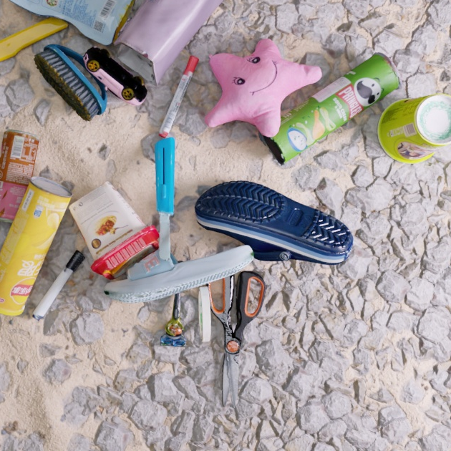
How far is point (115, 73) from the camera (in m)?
1.056
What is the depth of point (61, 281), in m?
1.067
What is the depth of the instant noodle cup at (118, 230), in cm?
104.2
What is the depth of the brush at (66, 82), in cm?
107.6
